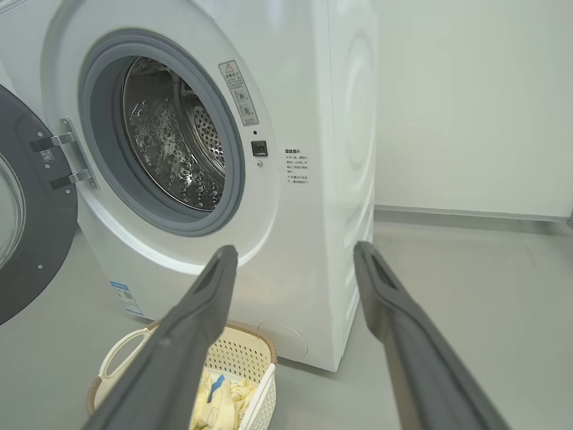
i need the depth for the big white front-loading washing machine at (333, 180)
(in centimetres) 41.2 centimetres
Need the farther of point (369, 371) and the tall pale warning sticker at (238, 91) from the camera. point (369, 371)
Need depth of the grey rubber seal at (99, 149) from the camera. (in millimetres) 546 millimetres
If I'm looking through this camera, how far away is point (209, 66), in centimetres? 38.2 centimetres
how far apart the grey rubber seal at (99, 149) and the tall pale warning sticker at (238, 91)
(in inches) 12.8 inches
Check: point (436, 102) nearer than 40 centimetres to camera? no
